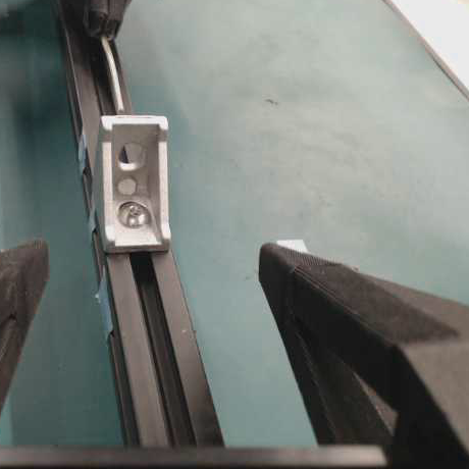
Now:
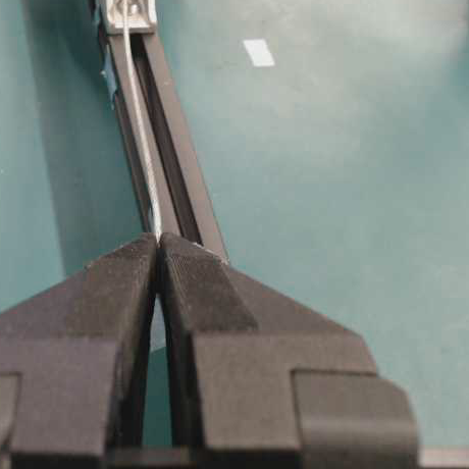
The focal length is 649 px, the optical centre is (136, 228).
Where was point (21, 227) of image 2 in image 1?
out of view
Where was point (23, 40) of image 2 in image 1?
[1, 237]
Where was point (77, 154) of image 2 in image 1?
[58, 407]
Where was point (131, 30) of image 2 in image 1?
[136, 248]
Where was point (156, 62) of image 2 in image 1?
[169, 295]
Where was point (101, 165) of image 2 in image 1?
[90, 426]
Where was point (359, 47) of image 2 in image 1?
[420, 251]
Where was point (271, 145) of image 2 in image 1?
hidden
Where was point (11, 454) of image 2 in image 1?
moved
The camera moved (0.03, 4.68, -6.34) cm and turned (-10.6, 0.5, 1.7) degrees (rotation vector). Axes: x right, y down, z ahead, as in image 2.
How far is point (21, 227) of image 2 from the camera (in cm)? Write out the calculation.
In image 1: out of view, so can't triangulate
Depth ≈ 23.7 cm
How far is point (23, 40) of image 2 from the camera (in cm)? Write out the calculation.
In image 1: (1, 237)
Lens distortion: small
Without the rotation = (1, 237) rotated by (10.6, -0.5, -1.7) degrees = (-8, 120)
Shift in y = 120 − 40 = 80 px
Pixels from centre = 120 − 228 = -108 px
Depth = (focal length × move down − pixels from centre × move ahead) / shift = (649 × 4.68 − (-108) × (-6.34)) / 80 = (3037.32 − 684.72) / 80 = 2352.6 / 80 = 29.4 cm
